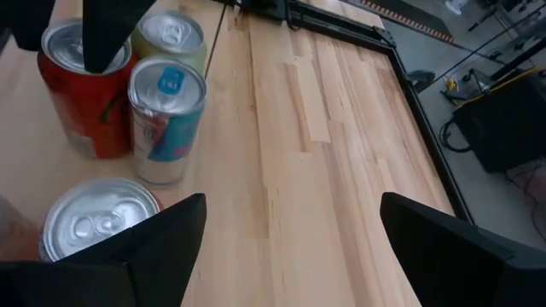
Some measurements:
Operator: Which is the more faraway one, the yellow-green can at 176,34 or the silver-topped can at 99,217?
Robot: yellow-green can
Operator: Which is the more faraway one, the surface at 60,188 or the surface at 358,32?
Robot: surface at 358,32
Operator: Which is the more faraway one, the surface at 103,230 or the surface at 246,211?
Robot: surface at 246,211
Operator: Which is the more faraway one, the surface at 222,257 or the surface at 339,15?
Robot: surface at 339,15
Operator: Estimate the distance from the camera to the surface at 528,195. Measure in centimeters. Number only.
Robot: 220.8
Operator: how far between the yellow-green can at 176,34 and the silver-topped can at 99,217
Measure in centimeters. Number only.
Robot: 16.1
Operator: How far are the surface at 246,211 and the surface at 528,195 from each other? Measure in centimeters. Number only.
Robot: 281.6
